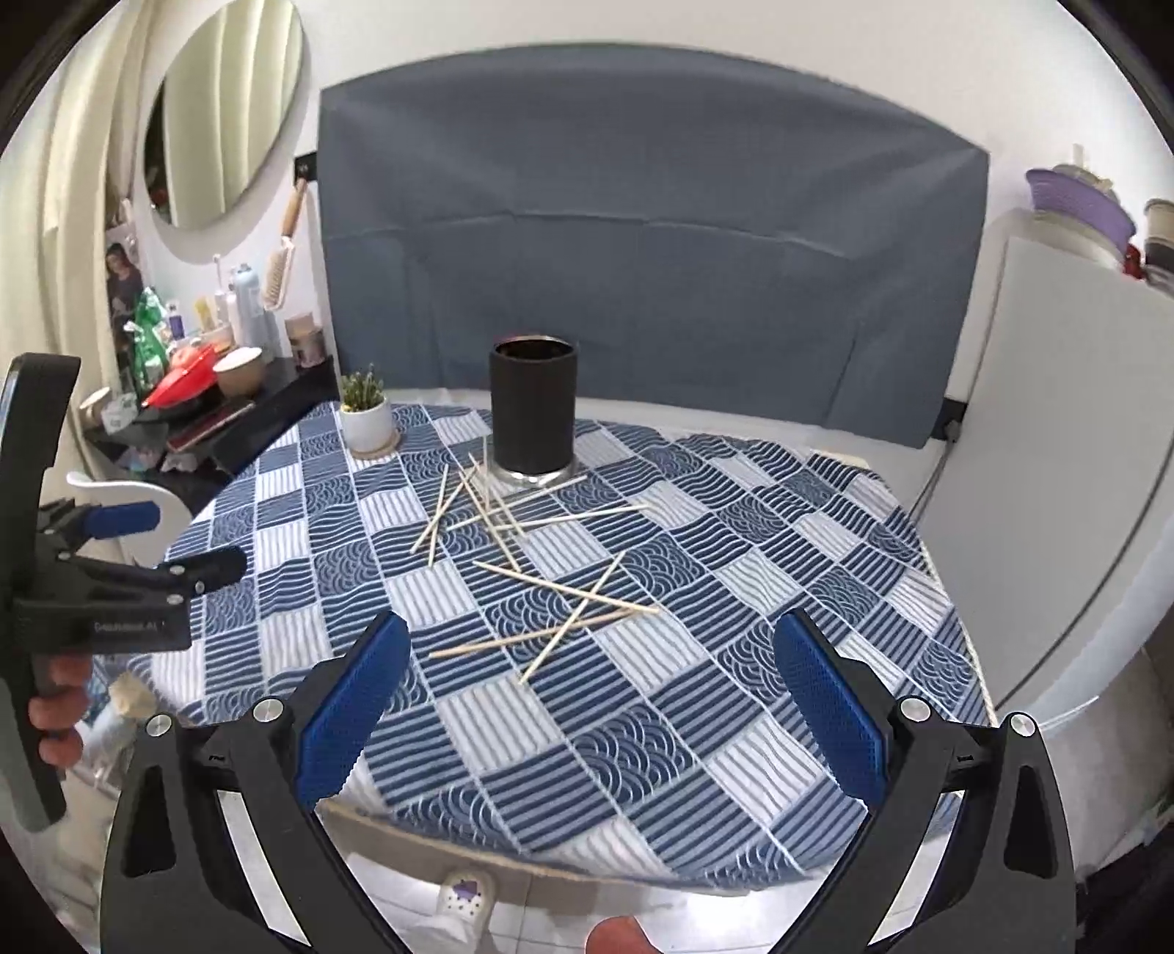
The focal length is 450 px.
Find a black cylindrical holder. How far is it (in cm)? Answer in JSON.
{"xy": [532, 369], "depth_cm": 48.5}
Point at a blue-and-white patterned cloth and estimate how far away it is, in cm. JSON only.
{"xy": [658, 753], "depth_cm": 29.3}
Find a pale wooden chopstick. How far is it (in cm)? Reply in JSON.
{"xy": [609, 571], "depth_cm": 44.5}
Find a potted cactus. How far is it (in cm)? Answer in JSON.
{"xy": [368, 425], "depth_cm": 57.2}
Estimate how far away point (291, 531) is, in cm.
46.2
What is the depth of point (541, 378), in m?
0.494
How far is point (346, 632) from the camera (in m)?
0.359
